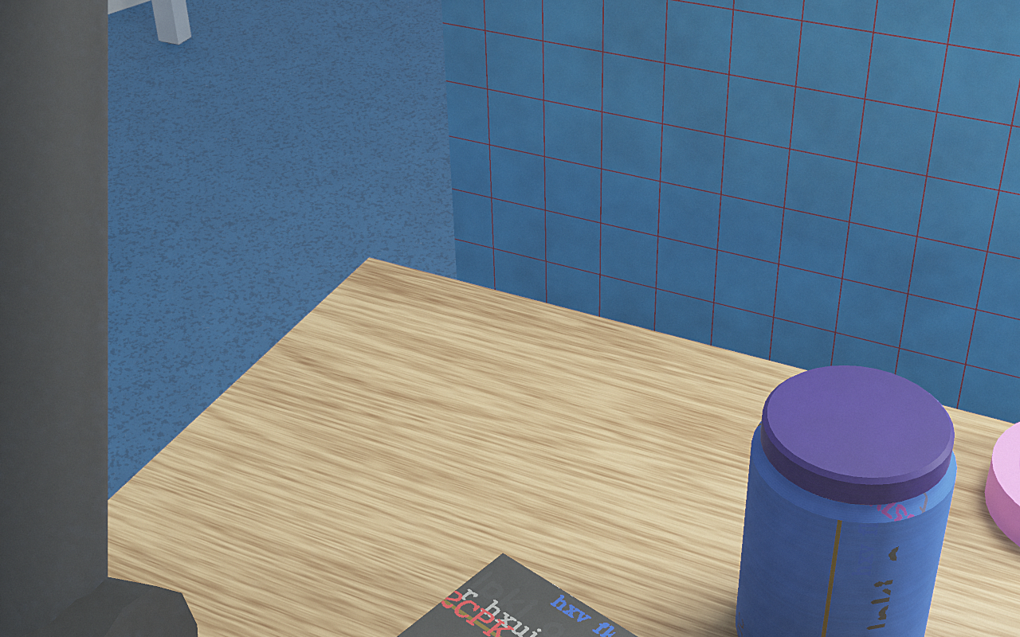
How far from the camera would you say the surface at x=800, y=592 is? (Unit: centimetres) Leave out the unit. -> 62.7
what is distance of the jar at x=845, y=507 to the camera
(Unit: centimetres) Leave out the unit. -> 59.6
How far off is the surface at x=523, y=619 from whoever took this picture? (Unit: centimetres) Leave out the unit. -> 61.2
